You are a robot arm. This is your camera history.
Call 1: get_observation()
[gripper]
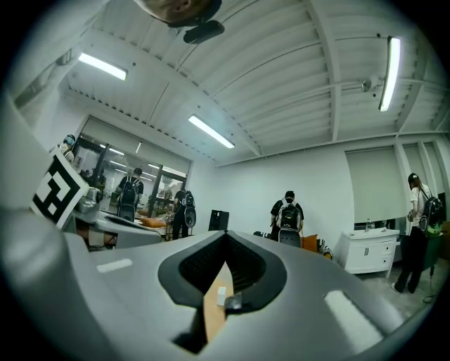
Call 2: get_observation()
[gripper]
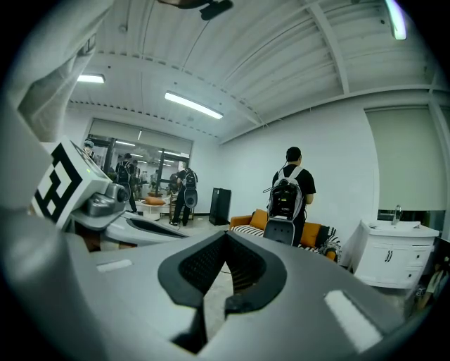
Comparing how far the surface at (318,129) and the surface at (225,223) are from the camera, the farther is the surface at (225,223).
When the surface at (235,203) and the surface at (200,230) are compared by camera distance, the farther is the surface at (235,203).
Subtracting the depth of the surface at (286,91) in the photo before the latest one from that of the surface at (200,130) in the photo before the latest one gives 1.25 meters.
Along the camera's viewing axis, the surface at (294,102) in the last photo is 1.57 meters out.
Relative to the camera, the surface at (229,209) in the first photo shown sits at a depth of 3.18 meters.
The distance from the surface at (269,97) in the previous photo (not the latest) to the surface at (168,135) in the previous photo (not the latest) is 2.76 meters.
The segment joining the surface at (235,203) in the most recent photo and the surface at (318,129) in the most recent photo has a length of 2.46 meters.
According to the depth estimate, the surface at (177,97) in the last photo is 1.40 meters from the camera.
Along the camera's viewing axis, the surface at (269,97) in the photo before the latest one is 1.39 meters out.
